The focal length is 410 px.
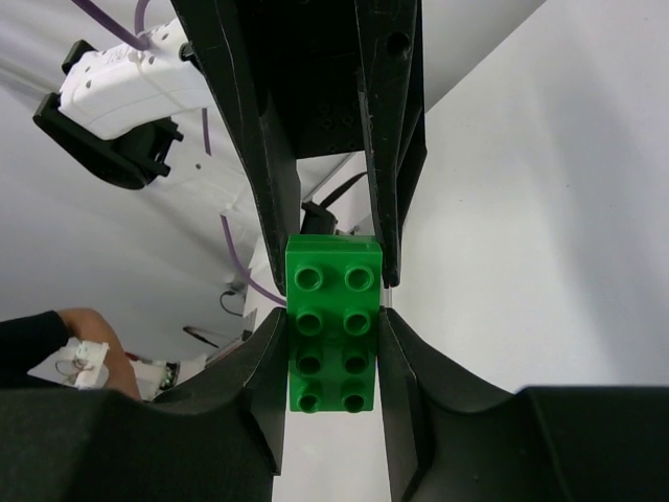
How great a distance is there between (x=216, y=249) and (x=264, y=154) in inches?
50.28

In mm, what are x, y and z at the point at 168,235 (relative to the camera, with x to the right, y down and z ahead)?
(-555, -65, 1313)

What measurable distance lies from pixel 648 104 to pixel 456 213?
23.6cm

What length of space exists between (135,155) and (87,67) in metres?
0.09

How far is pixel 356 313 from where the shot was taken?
13.2 centimetres

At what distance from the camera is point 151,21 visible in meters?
0.72

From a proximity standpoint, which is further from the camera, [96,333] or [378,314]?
[96,333]

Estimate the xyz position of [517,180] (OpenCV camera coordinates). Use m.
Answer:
(0.208, -0.090, 0.485)

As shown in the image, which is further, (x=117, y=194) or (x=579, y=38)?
(x=117, y=194)

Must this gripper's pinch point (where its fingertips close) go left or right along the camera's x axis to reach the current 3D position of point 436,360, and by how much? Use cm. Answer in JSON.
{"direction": "right", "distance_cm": 2.4}

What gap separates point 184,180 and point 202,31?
1.186 ft

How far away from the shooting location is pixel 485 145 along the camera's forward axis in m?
0.55

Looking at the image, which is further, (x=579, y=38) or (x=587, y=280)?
(x=579, y=38)

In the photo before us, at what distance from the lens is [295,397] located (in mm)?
145

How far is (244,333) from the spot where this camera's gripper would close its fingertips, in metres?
0.94

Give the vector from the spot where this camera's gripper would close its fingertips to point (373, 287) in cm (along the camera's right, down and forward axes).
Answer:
(1.3, -1.2, -1.5)

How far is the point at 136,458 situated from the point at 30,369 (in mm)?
1243

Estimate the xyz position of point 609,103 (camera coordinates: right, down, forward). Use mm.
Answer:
(274, -157, 417)

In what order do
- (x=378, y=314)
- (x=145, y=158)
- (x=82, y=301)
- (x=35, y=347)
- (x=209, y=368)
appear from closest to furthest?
(x=209, y=368), (x=378, y=314), (x=145, y=158), (x=35, y=347), (x=82, y=301)

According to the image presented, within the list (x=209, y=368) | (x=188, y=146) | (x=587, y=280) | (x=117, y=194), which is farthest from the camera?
(x=117, y=194)

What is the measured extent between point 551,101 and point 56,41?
34.43 inches

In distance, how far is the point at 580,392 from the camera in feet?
0.11

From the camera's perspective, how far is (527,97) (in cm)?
51.9

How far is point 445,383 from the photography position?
3.15 inches

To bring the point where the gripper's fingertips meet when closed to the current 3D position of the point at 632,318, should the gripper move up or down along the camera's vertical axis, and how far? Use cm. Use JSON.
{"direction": "down", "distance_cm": 2.9}

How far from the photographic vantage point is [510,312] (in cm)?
43.0

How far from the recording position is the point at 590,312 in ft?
1.18
